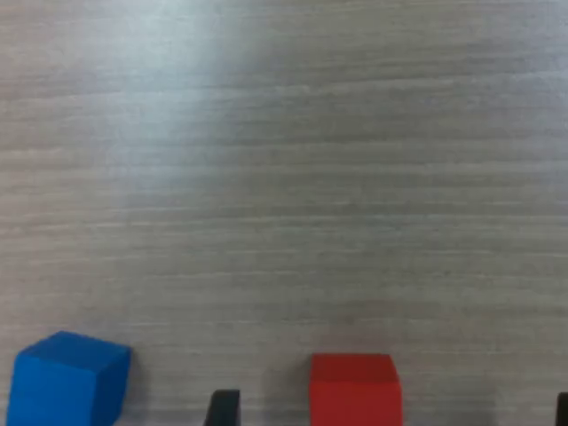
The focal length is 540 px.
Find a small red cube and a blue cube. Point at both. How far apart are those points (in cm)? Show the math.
Small red cube: at (356, 390), depth ≈ 15.1 cm
Blue cube: at (69, 379), depth ≈ 15.7 cm
Offset in the image plane ≈ 8.1 cm
Depth offset = 15.7 - 15.1 = 0.6 cm
Distance = sqrt(offset in the image plane^2 + depth offset^2) = sqrt(8.1^2 + 0.6^2) = 8.1 cm
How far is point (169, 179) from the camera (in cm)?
17.8
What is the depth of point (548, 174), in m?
0.17
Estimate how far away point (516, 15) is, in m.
0.17
